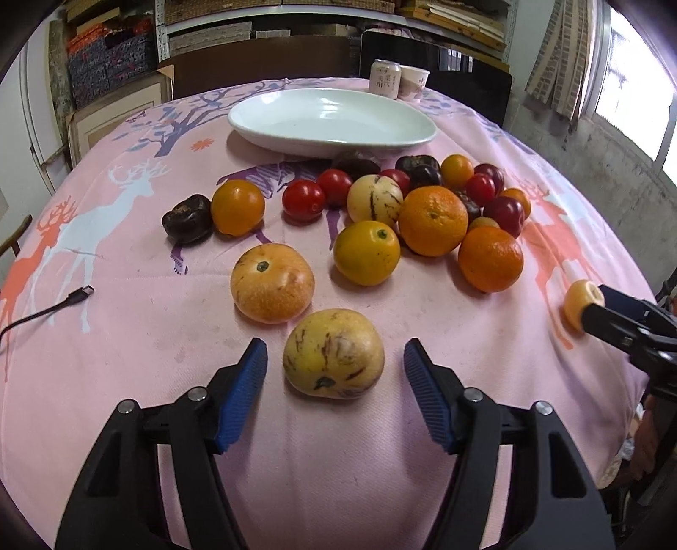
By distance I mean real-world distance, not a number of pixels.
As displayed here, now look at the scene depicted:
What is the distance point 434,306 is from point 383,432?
80 mm

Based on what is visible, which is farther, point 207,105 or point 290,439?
point 207,105

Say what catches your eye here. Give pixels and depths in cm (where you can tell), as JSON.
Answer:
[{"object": "white plate", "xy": [334, 123], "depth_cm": 30.6}, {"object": "bunched curtain", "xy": [554, 59]}, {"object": "window", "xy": [635, 71]}, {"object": "speckled yellow fruit", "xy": [334, 353], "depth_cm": 9.1}, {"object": "counter", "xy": [126, 380], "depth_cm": 10.0}]

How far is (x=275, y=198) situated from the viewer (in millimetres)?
202

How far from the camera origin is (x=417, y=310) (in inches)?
5.73

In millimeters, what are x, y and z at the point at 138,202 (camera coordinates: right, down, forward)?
(-194, -76, 194)

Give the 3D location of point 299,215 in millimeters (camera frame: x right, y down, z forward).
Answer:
(-24, -44, 175)

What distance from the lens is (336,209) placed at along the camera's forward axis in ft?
0.650

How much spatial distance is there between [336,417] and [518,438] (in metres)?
0.078

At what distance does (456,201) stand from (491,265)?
4.7cm

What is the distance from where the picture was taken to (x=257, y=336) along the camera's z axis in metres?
0.129

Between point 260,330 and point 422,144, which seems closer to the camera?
point 260,330

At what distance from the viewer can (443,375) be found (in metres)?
0.083

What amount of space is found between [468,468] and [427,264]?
14.0 cm

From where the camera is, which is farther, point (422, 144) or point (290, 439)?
point (422, 144)

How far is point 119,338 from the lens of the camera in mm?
114

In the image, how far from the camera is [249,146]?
26.2cm

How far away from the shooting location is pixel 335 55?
88.4 cm
